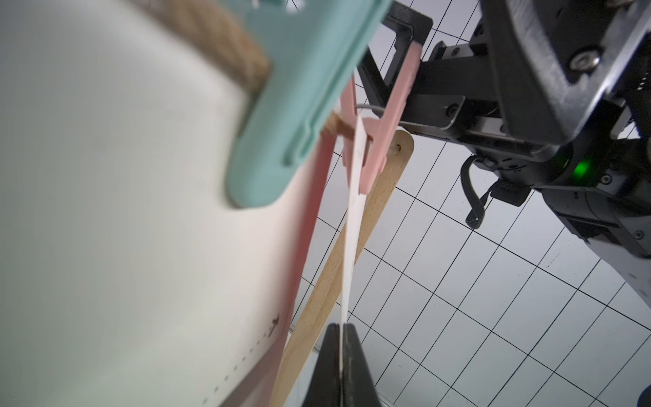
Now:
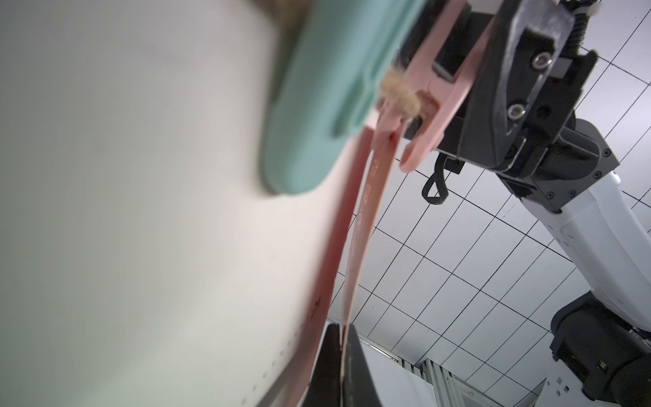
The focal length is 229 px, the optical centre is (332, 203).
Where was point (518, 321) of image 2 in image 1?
[584, 400]
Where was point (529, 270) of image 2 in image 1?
[588, 333]
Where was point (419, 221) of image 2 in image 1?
[450, 268]
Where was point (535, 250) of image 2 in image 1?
[592, 309]
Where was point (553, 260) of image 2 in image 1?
[618, 323]
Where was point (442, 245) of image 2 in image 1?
[478, 297]
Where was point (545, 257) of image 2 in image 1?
[606, 319]
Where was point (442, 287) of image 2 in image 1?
[481, 347]
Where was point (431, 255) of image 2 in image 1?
[465, 308]
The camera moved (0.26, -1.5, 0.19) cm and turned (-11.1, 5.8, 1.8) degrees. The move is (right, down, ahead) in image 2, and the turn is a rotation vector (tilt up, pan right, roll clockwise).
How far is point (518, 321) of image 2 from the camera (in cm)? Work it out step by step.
In image 1: (584, 400)
Lens distortion: small, but non-square pixels can throw off triangulation
Depth by eye: about 56.8 cm
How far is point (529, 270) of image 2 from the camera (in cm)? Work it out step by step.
In image 1: (588, 333)
Lens distortion: small, but non-square pixels can throw off triangulation
Depth by eye: about 53.5 cm
